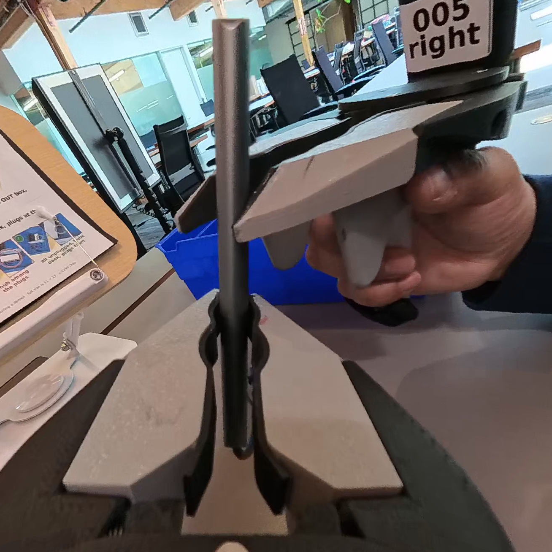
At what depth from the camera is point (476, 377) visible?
24.1 cm

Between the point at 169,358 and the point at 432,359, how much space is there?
0.23 metres

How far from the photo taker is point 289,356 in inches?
3.74

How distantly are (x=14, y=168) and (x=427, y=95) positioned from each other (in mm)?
376

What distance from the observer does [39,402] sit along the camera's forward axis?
0.35 m

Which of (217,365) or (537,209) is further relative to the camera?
(217,365)

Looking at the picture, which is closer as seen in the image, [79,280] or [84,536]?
[84,536]

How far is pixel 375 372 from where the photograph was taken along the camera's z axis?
26.9 centimetres

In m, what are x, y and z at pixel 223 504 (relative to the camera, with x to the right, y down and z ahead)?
(-0.035, 0.152, 0.201)

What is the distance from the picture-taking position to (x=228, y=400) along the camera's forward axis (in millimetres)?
126

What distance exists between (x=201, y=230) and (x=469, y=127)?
15.43 inches

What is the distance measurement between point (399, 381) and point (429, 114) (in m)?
0.18

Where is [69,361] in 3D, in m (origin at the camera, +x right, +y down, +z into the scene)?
(-0.282, 0.118, 0.419)

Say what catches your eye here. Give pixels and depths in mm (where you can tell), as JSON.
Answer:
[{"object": "dark grey USB hub", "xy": [229, 142], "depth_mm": 100}, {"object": "grey table", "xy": [488, 404], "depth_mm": 220}, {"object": "blue bin", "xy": [269, 273]}, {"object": "tilted wooden stand", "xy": [113, 234], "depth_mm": 372}]

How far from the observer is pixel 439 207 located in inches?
6.46

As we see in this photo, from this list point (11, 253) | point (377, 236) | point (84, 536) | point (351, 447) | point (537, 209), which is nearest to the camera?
point (84, 536)

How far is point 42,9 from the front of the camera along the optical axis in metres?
5.06

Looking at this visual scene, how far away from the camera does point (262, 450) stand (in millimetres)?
66
